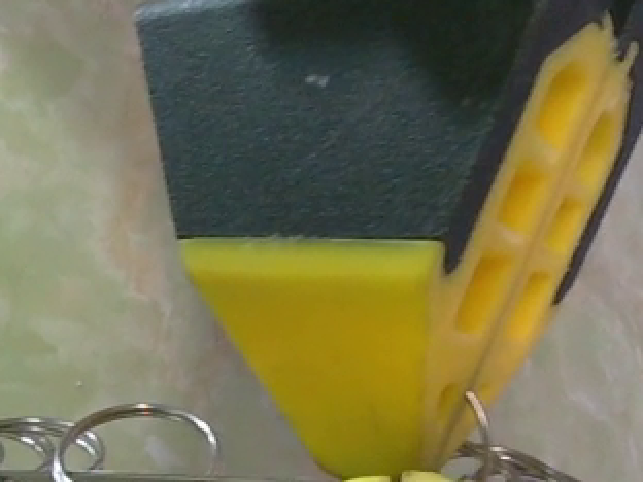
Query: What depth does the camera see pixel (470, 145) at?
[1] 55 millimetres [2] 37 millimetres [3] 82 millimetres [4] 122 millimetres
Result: [3] 82 millimetres
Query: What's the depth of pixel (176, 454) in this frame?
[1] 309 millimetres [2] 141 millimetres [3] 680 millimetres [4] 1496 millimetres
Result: [1] 309 millimetres
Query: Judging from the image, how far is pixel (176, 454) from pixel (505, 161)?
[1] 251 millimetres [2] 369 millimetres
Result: [1] 251 millimetres
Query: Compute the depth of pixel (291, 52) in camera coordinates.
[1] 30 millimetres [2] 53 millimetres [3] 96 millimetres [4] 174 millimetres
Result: [3] 96 millimetres
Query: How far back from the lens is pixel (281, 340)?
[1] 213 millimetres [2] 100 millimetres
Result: [2] 100 millimetres
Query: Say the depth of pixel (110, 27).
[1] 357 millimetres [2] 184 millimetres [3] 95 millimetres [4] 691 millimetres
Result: [1] 357 millimetres
